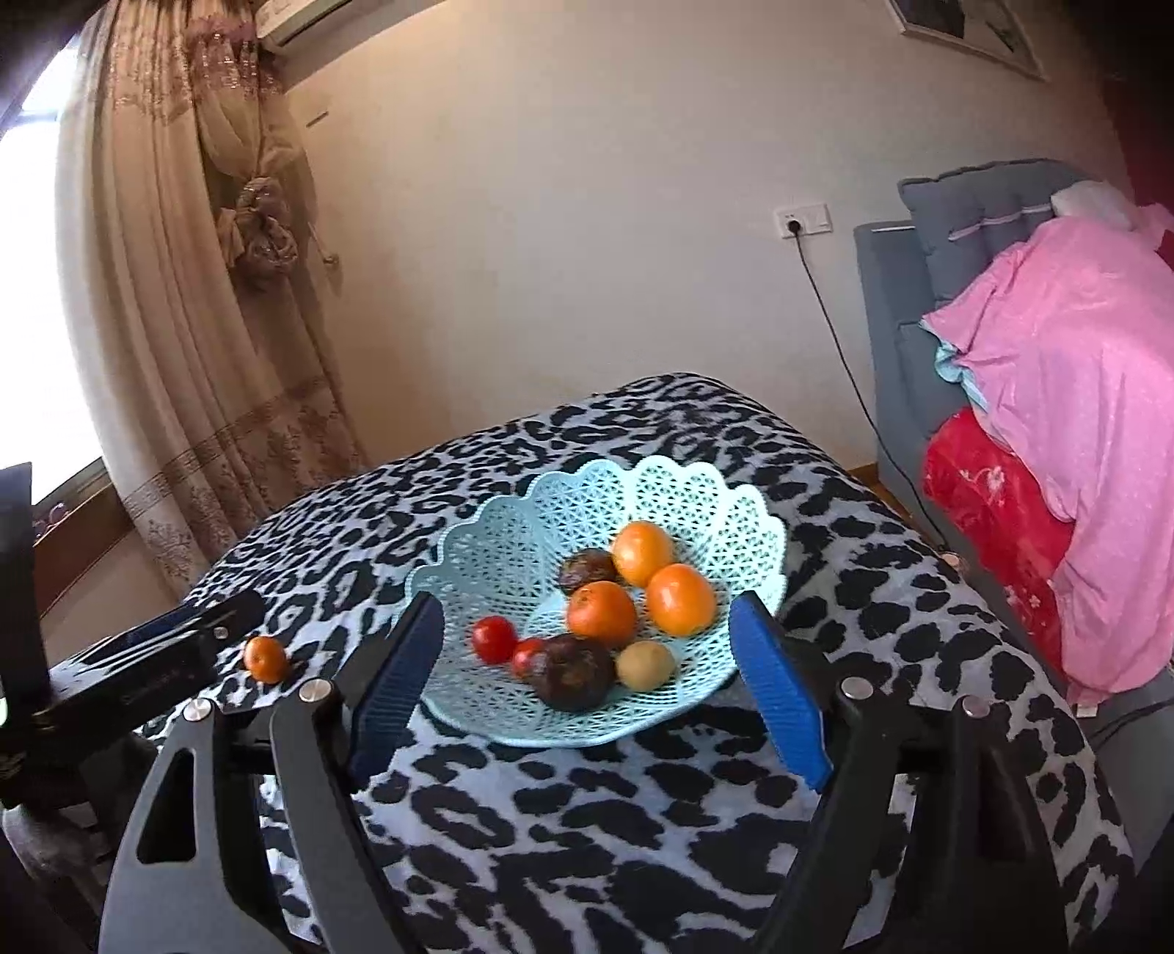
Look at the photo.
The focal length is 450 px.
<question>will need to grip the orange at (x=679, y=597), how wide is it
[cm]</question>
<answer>Roughly 4 centimetres.</answer>
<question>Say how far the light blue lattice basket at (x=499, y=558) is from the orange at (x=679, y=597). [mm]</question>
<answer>Roughly 137 millimetres.</answer>
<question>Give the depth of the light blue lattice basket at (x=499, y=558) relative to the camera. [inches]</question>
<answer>Roughly 12 inches.</answer>
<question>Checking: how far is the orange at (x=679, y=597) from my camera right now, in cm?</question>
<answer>Roughly 23 centimetres.</answer>
